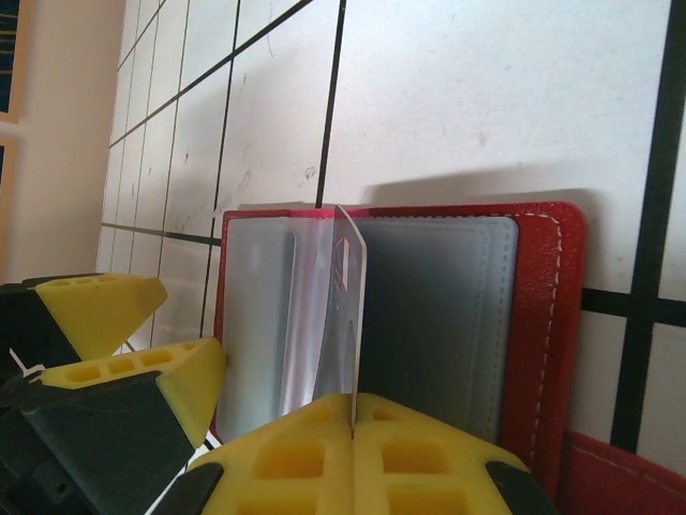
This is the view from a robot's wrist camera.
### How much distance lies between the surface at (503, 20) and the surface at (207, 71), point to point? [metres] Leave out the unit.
0.209

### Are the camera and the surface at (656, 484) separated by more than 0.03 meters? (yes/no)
Yes.

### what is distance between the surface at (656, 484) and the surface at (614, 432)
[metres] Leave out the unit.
0.008

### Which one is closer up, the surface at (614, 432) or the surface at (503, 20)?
surface at (614, 432)

